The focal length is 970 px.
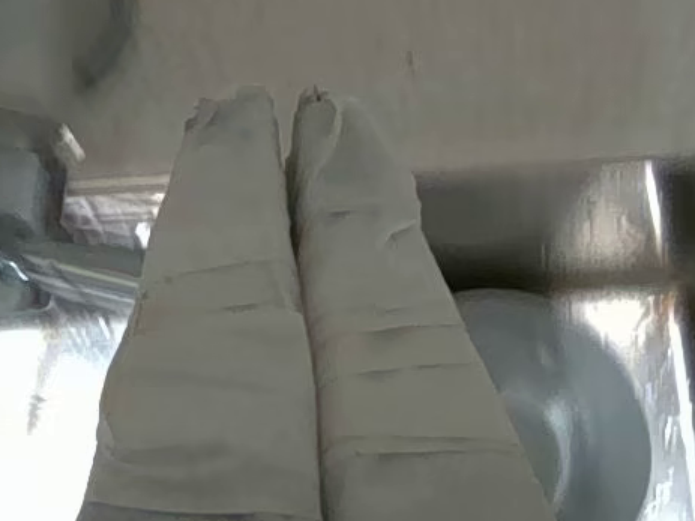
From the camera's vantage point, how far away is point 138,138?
10.03 inches

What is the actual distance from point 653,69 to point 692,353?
22.3 centimetres

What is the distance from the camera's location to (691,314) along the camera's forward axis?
1.477 ft

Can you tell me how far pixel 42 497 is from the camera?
0.451 meters

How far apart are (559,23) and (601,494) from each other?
24.6cm

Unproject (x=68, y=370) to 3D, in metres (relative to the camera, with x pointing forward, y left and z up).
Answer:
(0.454, 0.134, -0.053)

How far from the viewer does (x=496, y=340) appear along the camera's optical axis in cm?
43.3

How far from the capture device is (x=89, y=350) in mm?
458

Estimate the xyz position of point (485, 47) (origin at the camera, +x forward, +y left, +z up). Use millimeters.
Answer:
(258, -35, 56)

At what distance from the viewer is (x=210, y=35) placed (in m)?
0.255

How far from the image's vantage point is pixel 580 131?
0.846 feet

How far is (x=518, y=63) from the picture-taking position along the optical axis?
0.848 feet

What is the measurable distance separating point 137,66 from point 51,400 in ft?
0.804

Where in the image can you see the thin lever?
(77, 266)
